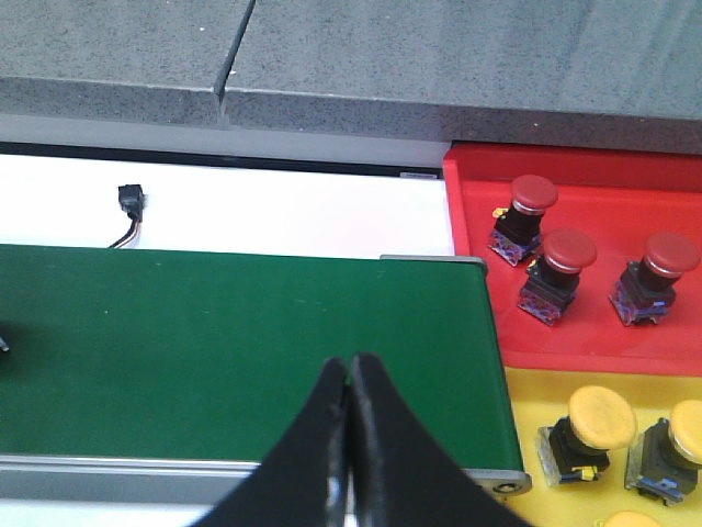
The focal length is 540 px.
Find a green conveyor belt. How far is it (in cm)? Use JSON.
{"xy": [149, 354], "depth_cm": 33.3}
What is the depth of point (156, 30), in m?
0.550
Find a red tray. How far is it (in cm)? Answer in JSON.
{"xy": [620, 197], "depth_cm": 54.4}
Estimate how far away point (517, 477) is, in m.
0.291
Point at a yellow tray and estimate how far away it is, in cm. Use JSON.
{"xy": [540, 392], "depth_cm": 38.9}
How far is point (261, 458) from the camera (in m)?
0.294
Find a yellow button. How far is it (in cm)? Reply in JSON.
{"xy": [603, 419], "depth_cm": 30.5}
